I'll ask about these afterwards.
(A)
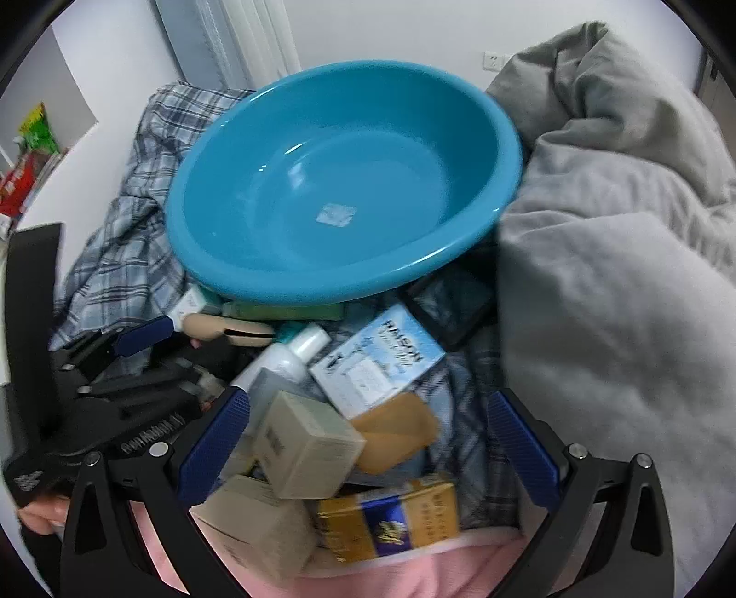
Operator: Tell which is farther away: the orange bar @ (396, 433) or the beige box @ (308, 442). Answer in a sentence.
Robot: It's the orange bar.
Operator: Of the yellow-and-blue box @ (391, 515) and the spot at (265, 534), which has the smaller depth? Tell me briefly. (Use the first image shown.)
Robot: Going with the spot at (265, 534).
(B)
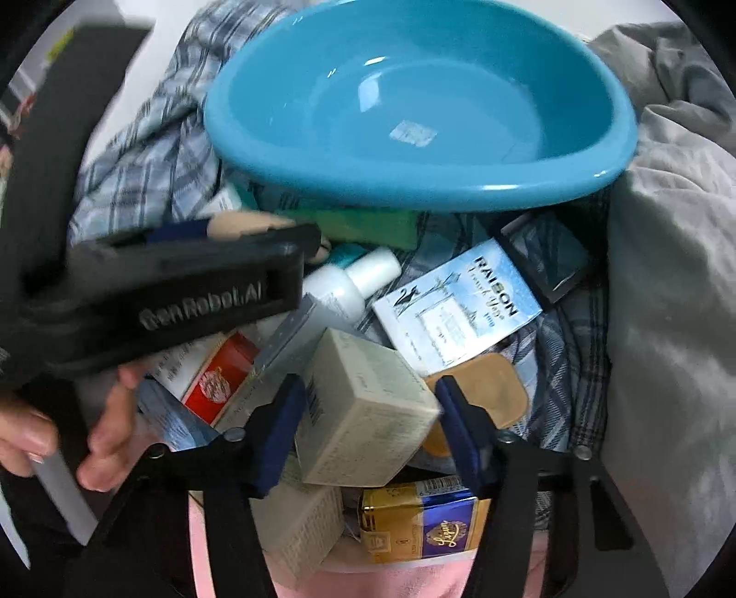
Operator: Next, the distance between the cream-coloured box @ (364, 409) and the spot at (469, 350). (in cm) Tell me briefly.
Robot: Around 7.8 cm.
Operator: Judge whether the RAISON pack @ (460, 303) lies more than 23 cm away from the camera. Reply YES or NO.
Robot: NO
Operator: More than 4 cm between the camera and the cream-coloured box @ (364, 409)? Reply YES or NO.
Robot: YES
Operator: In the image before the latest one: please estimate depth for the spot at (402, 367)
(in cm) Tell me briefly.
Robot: 19.8 cm from the camera.
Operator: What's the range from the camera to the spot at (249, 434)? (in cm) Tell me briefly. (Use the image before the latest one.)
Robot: Looks like 16.4 cm.
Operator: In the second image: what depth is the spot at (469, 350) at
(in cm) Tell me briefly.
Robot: 14.3 cm, roughly.
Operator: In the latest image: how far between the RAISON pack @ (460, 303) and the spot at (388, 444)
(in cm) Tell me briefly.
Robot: About 8.7 cm.
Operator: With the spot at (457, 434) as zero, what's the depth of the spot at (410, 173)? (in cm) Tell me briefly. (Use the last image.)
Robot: 2.3 cm more distance.
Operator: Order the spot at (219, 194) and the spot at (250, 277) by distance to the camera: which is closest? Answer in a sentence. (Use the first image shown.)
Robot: The spot at (250, 277) is closest.
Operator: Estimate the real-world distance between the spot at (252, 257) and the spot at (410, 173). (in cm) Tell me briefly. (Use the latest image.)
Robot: Somewhere around 7.0 cm.
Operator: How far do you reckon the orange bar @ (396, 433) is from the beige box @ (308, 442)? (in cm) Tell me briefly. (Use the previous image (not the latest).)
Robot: Somewhere around 6.7 cm.
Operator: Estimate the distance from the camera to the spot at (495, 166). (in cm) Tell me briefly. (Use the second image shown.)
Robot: Depth: 9.9 cm.
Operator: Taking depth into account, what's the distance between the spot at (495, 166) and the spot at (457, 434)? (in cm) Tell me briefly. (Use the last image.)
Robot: roughly 10.4 cm
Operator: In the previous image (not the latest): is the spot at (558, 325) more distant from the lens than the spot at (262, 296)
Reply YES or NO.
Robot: NO
